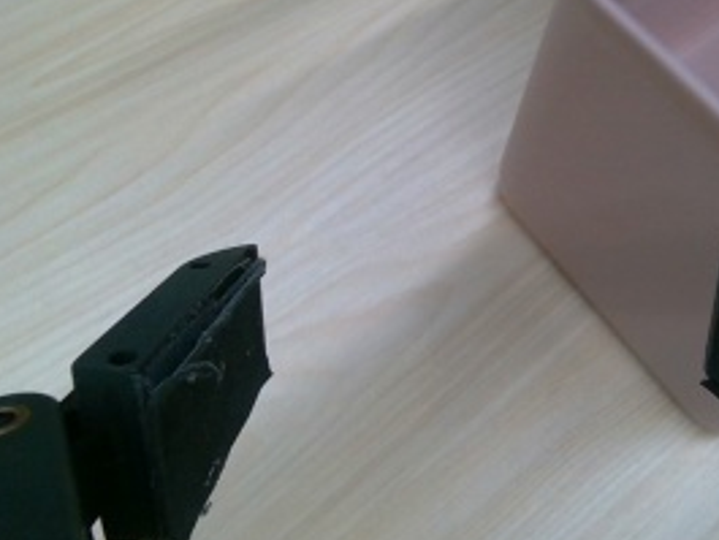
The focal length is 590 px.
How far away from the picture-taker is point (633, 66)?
13.4 cm

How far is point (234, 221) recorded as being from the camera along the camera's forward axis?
0.834 ft

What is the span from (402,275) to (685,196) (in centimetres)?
12.0

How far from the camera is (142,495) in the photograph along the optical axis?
0.071 metres

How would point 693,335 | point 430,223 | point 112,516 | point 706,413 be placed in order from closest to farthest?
point 112,516 < point 693,335 < point 706,413 < point 430,223

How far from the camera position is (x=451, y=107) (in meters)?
0.269

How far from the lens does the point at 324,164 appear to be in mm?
261

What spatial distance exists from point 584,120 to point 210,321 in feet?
0.427

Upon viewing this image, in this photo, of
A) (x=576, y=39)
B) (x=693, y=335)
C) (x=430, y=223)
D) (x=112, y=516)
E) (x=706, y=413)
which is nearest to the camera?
(x=112, y=516)

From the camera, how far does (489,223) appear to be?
0.815 ft

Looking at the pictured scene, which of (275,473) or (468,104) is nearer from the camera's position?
(275,473)

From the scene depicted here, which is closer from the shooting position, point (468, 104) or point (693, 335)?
point (693, 335)

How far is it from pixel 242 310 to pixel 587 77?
0.385ft

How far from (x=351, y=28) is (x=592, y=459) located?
8.77 inches

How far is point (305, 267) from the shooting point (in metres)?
0.246

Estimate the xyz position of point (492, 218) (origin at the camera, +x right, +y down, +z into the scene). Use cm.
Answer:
(5.8, -2.2, 24.9)

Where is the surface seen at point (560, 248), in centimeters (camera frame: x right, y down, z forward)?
(8.0, -0.9, 22.5)

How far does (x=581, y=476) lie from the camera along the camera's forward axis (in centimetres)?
21.3

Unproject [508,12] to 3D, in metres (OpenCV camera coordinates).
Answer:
(0.076, -0.131, 0.288)

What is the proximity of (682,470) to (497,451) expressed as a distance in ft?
0.233

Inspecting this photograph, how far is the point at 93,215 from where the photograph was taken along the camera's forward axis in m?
0.258

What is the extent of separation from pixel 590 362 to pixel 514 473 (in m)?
0.053

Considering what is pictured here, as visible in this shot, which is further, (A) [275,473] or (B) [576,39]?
(A) [275,473]
